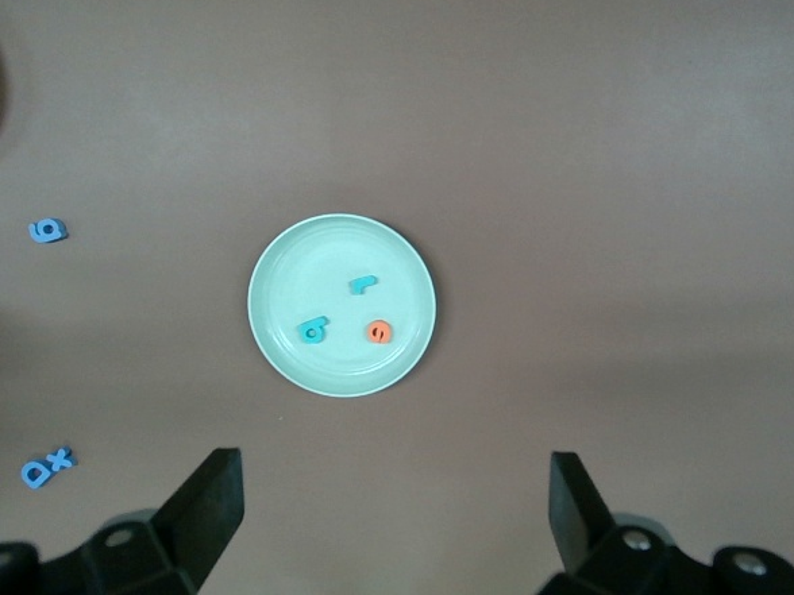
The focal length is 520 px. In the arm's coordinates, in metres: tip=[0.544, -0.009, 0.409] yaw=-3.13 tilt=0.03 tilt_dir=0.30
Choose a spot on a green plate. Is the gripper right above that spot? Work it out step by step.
Green plate: at (304, 274)
Going straight down, the gripper lands at: (430, 284)
Offset right in the picture ≈ -0.138 m
Offset up in the picture ≈ 0.010 m
Picture right, in the arm's axes = (cos(yaw), sin(yaw)) = (cos(-3.13), sin(-3.13)) = (-1.000, -0.012)
Picture up, in the arm's axes = (-sin(yaw), cos(yaw)) = (0.012, -1.000)
Move = offset right × picture right + offset up × picture up = -0.138 × (-1.000, -0.012) + 0.010 × (0.012, -1.000) = (0.138, -0.008) m
New position = tip + move = (0.544, -0.009) + (0.138, -0.008) = (0.682, -0.017) m
Length of the move = √(0.138² + (-0.008)²) = 0.138 m
Lined up (within 0.02 m)? 0.138 ≥ 0.02, so no
